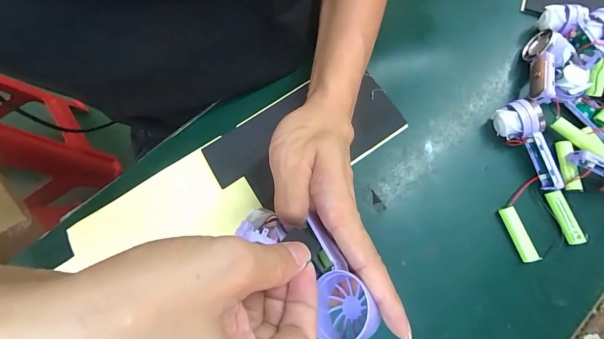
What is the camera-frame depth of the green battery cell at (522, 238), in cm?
29.8
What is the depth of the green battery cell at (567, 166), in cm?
31.1
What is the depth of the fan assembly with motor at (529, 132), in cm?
31.6
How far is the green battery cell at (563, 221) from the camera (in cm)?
30.1
